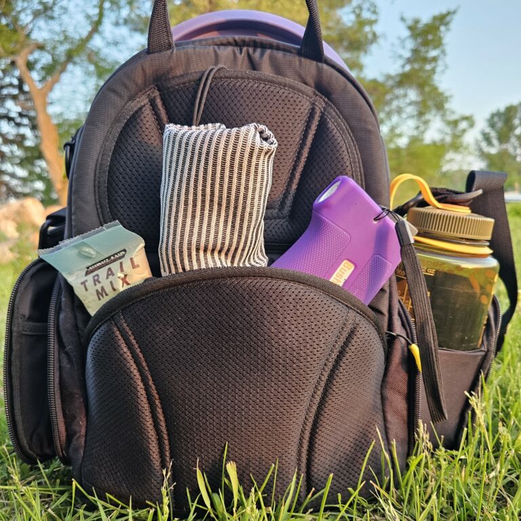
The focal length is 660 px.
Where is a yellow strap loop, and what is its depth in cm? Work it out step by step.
Position in the image: (424, 193)
Edges: (393, 180), (470, 212)
Size in the image = √((470 - 393)² + (212 - 180)²) = 83 px
True size ≈ 7.8 cm
Distance from the camera = focal length × true size / size in the image = 660 × 7.8 / 83 = 62.0 cm
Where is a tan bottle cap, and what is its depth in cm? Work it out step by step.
Position in the image: (451, 224)
Edges: (407, 216), (492, 230)
Size in the image = √((492 - 407)² + (230 - 216)²) = 86 px
True size ≈ 7.9 cm
Distance from the camera = focal length × true size / size in the image = 660 × 7.9 / 86 = 60.6 cm
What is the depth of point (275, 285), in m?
0.511
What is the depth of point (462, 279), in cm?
61.3
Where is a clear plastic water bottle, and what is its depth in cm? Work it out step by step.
Position in the image: (454, 273)
Edges: (445, 210), (465, 350)
Size in the image = √((465 - 445)² + (350 - 210)²) = 141 px
True size ≈ 13.2 cm
Distance from the camera = focal length × true size / size in the image = 660 × 13.2 / 141 = 61.8 cm
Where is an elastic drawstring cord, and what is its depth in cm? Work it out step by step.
Position in the image: (203, 92)
Edges: (192, 124), (214, 65)
Size in the image = √((214 - 192)² + (124 - 65)²) = 63 px
True size ≈ 5.6 cm
Distance from the camera = focal length × true size / size in the image = 660 × 5.6 / 63 = 58.7 cm
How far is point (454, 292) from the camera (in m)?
0.614
